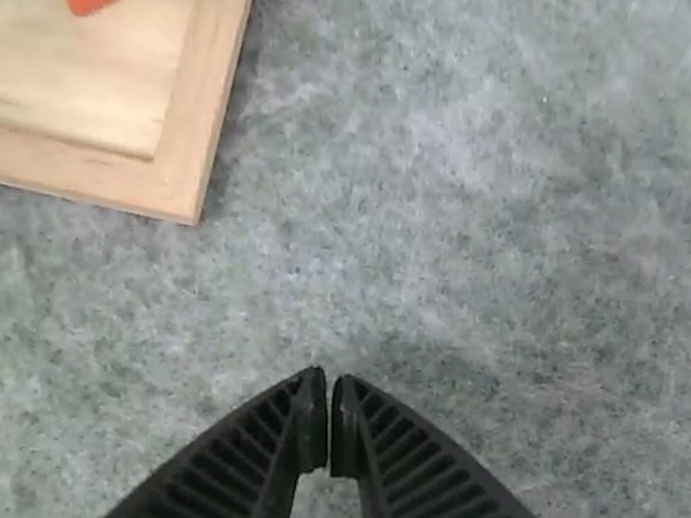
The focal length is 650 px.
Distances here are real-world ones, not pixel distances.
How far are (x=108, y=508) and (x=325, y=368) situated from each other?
5.4cm

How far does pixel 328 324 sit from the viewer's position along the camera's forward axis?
146 millimetres

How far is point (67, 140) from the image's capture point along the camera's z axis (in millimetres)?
142

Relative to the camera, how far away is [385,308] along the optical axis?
0.147 metres

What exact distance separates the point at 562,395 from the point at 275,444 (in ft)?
0.243

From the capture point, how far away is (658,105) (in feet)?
0.523

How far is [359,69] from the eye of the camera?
154 millimetres

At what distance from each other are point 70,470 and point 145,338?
3.1 cm

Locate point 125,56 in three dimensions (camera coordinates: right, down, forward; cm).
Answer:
(-4.8, -4.4, 14.6)

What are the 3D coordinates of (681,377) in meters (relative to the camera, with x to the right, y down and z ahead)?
(0.079, 0.028, 0.152)

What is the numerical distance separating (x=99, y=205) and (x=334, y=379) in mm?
64

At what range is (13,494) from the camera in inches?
5.33

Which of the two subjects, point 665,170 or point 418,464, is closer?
point 418,464

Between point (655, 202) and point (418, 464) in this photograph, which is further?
point (655, 202)

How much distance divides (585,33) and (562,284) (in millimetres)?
62

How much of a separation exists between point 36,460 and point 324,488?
6.1 centimetres

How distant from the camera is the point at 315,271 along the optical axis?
5.78 inches

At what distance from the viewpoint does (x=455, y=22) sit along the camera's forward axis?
0.157m

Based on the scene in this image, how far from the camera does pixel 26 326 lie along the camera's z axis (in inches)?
5.50

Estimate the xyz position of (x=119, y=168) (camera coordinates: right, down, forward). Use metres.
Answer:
(-0.047, -0.019, 0.138)

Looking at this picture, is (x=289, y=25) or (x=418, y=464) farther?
(x=289, y=25)
